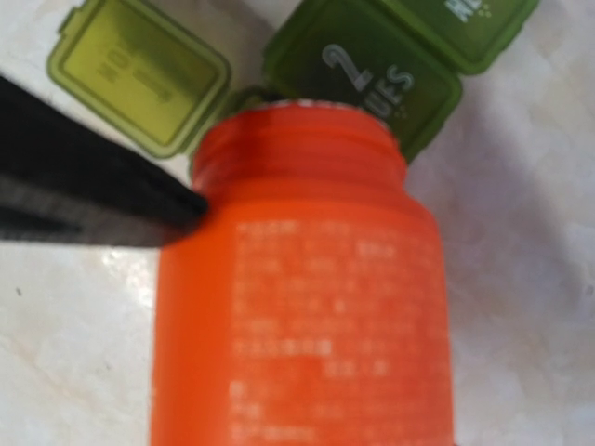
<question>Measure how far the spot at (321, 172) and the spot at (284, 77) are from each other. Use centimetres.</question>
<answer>4.2 centimeters</answer>
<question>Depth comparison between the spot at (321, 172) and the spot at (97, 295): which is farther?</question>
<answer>the spot at (97, 295)</answer>
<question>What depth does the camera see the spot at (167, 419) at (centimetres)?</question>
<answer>6.3 centimeters</answer>
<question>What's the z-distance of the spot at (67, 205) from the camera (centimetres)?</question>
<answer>5.0 centimeters</answer>
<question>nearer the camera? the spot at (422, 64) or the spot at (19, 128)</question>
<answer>the spot at (19, 128)</answer>
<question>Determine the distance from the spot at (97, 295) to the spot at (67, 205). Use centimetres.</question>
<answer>10.1 centimeters</answer>
